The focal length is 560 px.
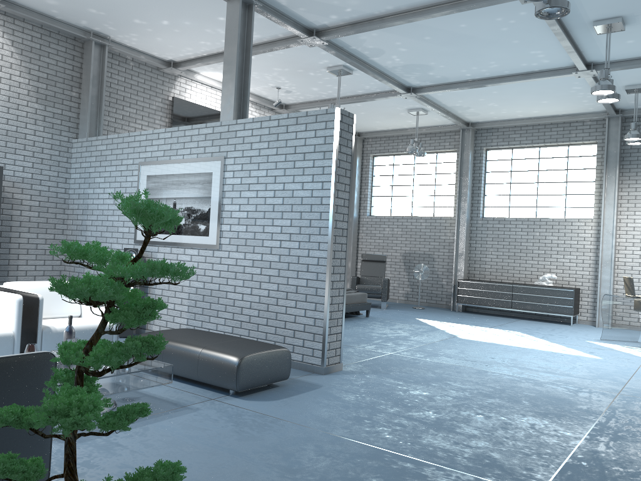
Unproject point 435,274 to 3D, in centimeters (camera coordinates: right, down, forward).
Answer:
(257, 75, 1235)

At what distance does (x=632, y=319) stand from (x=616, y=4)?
15.8ft

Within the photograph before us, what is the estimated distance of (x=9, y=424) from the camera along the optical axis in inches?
62.9

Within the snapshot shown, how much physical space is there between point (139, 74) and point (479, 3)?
5274 millimetres

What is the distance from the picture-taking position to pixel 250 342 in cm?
471

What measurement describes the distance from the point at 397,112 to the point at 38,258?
714cm

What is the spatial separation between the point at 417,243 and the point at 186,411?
30.9 ft

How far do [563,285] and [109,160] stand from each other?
8511 mm

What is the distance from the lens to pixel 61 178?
7697mm

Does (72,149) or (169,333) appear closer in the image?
(169,333)

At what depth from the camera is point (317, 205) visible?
5286 millimetres

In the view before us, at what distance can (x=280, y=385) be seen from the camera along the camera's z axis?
4.69 m

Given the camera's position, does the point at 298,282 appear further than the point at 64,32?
No

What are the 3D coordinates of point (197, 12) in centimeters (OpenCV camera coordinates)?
(-152, -282, 687)

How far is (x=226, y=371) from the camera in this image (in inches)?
167

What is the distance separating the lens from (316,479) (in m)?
2.83

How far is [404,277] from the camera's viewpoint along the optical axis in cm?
1279

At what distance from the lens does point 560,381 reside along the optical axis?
18.0 feet

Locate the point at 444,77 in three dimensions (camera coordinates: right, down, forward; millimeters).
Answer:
(1979, -2601, 8887)

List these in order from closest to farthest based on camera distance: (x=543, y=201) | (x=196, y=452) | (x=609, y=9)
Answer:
1. (x=196, y=452)
2. (x=609, y=9)
3. (x=543, y=201)

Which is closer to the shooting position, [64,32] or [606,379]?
[606,379]

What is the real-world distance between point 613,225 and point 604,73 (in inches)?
184

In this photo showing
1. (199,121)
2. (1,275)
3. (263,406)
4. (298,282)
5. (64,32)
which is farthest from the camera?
(199,121)
